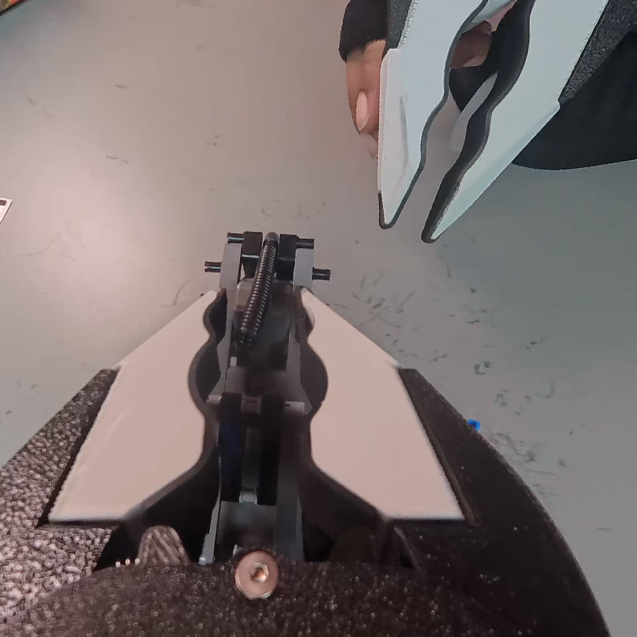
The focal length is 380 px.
which is deeper pixel (402, 321) or pixel (226, 105) -> pixel (226, 105)
Say the depth of pixel (318, 37). (Unit: cm) -> 32.1
I want to know how far pixel (387, 24) is from the camera. (Unit: cm) -> 15.2
Is pixel (361, 137) nearer the camera than pixel (261, 293), or is it the reverse? -> pixel (261, 293)
Camera distance of pixel (233, 511)? (Unit: cm) -> 16.0
